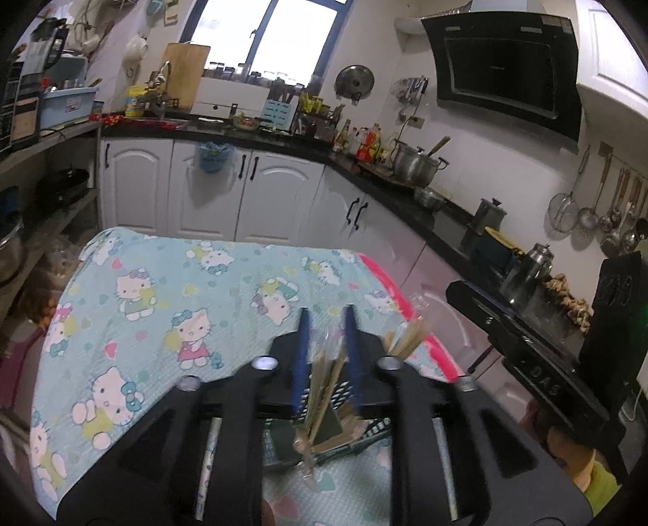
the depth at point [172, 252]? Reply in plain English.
Somewhere near 497 mm.
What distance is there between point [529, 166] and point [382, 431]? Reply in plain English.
Best guess: 1217 mm.
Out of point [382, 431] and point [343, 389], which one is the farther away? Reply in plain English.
Point [343, 389], it's more distant.
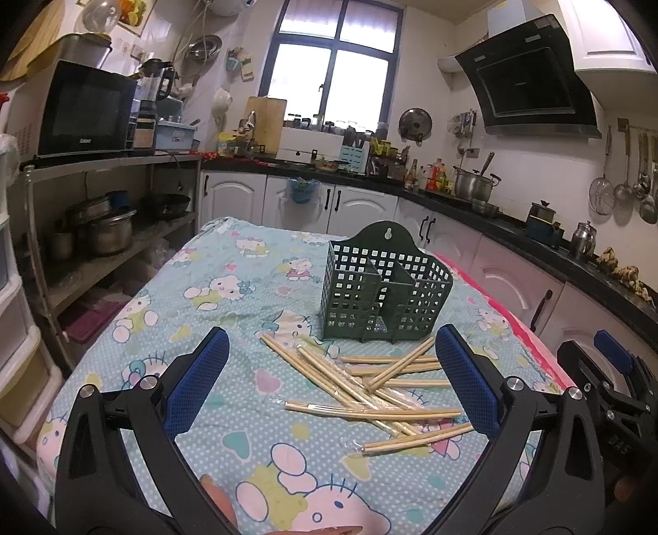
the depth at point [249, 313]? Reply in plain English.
Somewhere near 363 mm.
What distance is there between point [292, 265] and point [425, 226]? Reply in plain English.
Best guess: 871 mm.
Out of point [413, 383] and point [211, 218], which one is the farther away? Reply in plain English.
Point [211, 218], it's more distant.
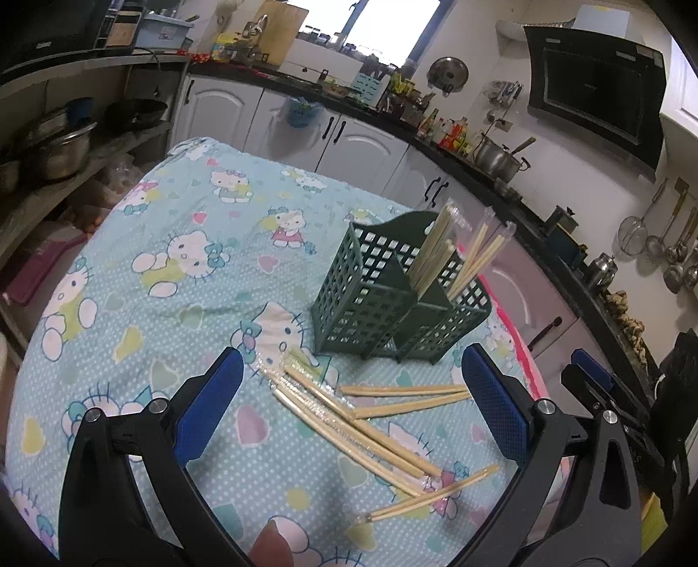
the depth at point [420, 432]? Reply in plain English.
Somewhere near 251 mm.
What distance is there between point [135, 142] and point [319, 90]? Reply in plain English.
Best guess: 1058 mm.
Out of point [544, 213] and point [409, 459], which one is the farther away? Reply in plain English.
Point [544, 213], it's more distant.
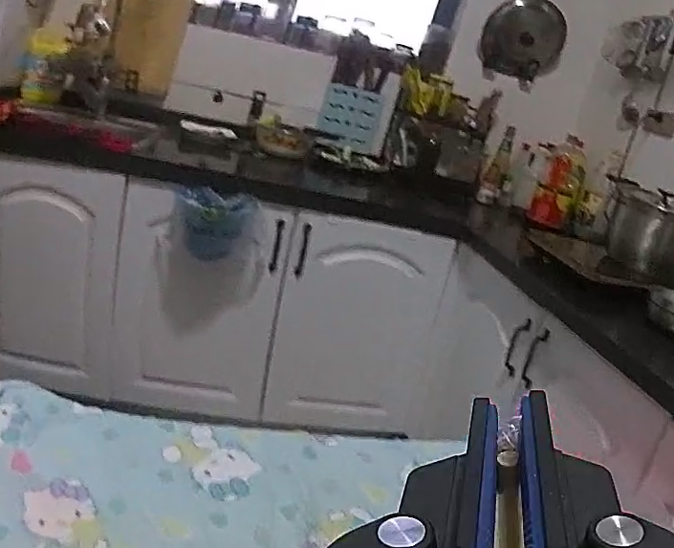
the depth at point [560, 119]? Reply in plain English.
Somewhere near 1941 mm.
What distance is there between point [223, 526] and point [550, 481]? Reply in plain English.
Best guess: 536 mm.
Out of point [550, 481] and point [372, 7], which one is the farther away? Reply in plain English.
Point [372, 7], it's more distant.
